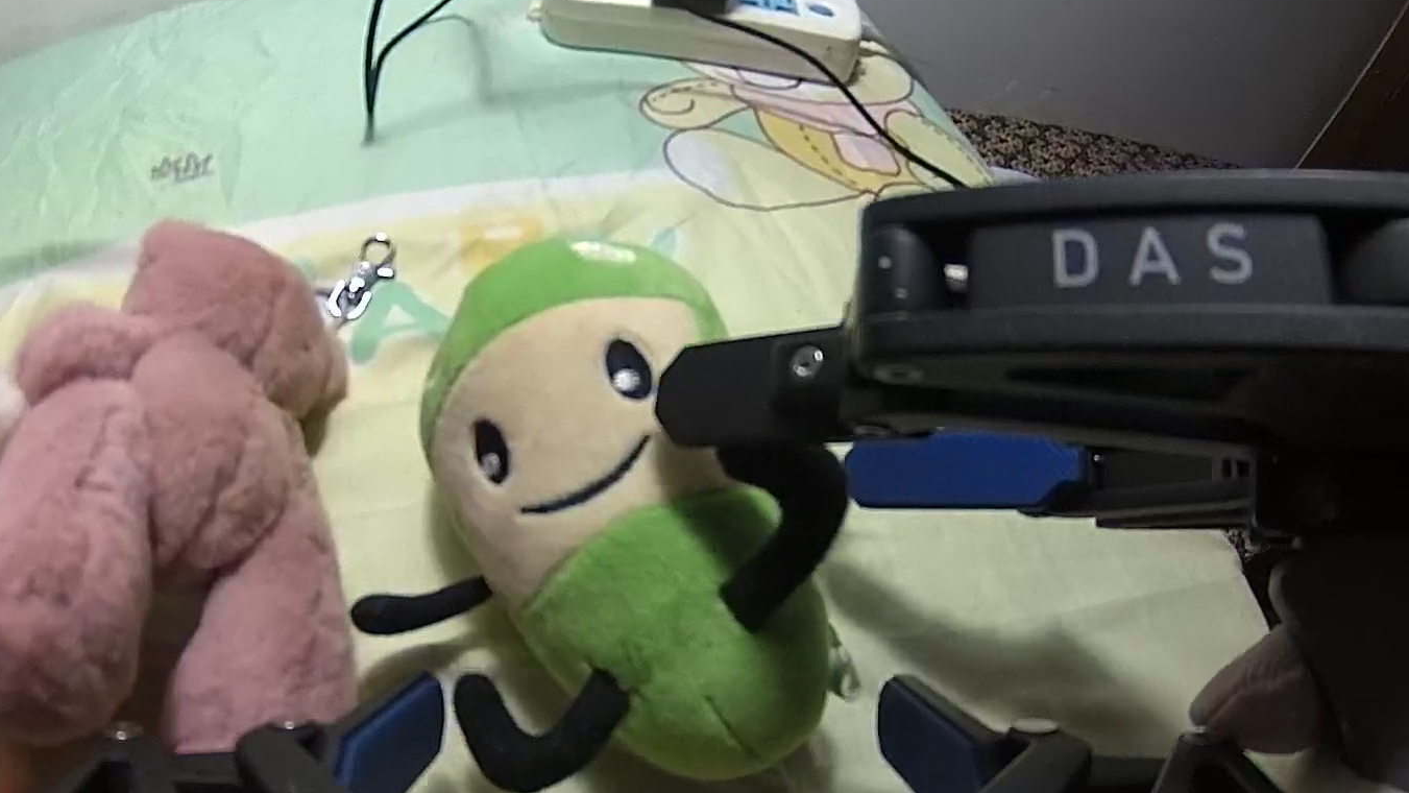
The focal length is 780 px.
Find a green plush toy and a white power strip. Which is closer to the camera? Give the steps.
Green plush toy: pixel (646, 553), depth: about 14.4 cm
White power strip: pixel (613, 22), depth: about 33.1 cm
Comparison: 14.4 < 33.1
Answer: green plush toy
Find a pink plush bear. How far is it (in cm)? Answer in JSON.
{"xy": [155, 490], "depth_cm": 12.8}
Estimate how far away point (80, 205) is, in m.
0.246
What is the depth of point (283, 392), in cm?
18.1
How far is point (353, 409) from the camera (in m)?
0.219
